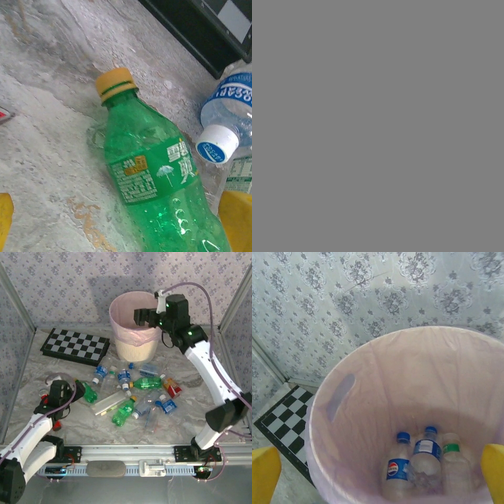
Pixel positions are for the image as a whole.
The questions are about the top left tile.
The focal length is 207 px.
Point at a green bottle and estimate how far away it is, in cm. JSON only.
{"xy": [151, 173], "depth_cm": 12.7}
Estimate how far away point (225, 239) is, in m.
0.138
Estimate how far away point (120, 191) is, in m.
0.143
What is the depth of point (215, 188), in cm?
21.6
